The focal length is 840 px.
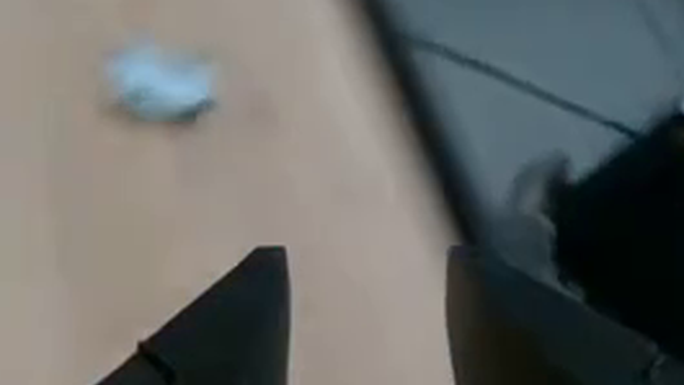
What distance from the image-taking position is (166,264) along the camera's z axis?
12.62 inches

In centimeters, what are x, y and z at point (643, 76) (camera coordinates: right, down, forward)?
(146.4, -57.4, 416.1)

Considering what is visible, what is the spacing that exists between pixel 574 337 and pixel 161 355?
3.8 cm

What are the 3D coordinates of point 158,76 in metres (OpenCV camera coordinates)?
(-0.084, -0.053, 0.373)

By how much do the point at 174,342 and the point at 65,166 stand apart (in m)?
0.252

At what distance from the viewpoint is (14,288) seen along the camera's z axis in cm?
26.8

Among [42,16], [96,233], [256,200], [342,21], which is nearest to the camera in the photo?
[96,233]

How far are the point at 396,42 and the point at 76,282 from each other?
0.331m

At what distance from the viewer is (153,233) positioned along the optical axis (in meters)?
0.325

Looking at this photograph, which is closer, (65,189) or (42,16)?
(65,189)

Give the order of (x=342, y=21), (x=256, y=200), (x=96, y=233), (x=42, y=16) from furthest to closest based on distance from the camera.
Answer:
(x=342, y=21) → (x=256, y=200) → (x=42, y=16) → (x=96, y=233)

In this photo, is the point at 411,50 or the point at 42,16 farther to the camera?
the point at 411,50

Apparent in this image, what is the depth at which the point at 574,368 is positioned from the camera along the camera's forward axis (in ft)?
0.243

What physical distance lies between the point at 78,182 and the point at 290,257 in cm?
10.5

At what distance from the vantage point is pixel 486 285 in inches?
3.68

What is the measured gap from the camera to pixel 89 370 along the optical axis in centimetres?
27.3

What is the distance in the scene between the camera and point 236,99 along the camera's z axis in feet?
1.354

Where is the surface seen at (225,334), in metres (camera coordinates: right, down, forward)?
(-0.011, 0.013, 0.079)

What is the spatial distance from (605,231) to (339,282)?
72.57 inches

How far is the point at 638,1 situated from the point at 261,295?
184.97 inches

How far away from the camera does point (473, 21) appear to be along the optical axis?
118.07 inches

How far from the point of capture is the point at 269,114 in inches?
16.76

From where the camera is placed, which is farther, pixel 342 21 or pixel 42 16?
pixel 342 21
